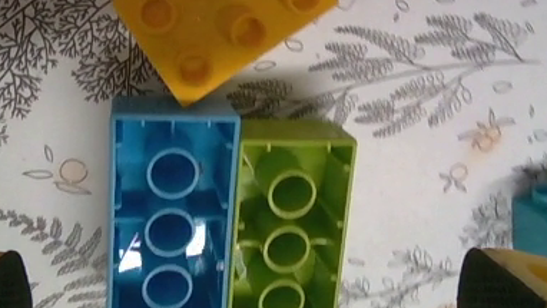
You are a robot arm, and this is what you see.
Toward the yellow lego seen at (228, 0), does the blue lego seen at (171, 222) need to move up or down in the image? -> up
What's the sideways direction that gets the gripper in line with the green lego seen at (288, 237)? -> right
Imagine someone sliding the blue lego seen at (171, 222) over to the green lego seen at (288, 237). Right or left, in the image? -> right
